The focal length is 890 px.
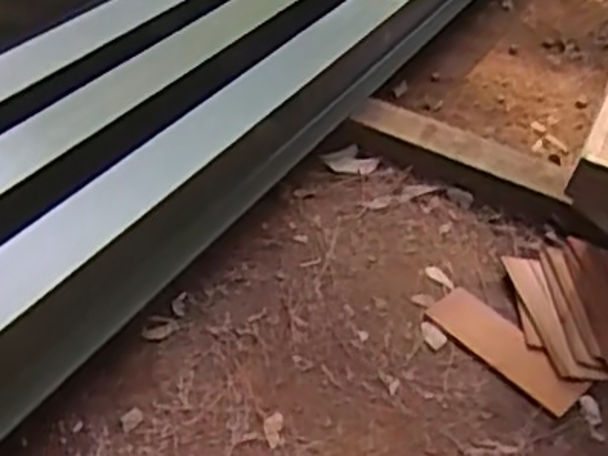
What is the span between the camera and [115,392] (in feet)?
3.319

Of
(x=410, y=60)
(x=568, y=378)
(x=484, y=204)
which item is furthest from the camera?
(x=410, y=60)

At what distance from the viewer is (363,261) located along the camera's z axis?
1.288 metres

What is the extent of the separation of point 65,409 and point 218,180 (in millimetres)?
376

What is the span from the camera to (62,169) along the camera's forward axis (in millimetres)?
1007

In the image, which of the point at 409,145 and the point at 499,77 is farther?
the point at 499,77

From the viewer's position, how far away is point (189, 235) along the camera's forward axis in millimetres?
1163

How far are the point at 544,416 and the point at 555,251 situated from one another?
0.304 m

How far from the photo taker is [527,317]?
1.248 metres

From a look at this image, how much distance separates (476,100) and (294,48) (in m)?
0.539

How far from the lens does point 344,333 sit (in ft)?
3.847

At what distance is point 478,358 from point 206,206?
0.402 meters

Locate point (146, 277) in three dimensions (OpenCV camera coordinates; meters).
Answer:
(-0.195, 0.060, 1.089)

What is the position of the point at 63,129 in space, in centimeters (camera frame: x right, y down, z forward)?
(-29.4, -12.0, 106.0)

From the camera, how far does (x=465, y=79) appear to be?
1763 mm

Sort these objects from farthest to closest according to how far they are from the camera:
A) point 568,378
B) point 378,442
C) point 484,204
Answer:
point 484,204 → point 568,378 → point 378,442

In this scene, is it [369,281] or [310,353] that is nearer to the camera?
[310,353]

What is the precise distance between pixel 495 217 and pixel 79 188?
71.0cm

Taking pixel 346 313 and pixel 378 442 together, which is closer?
pixel 378 442

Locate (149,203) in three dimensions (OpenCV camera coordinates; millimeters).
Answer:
(-167, -27, 948)

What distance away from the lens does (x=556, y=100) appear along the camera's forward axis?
1.811 m

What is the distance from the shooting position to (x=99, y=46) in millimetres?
1273

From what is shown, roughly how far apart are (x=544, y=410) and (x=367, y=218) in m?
0.375
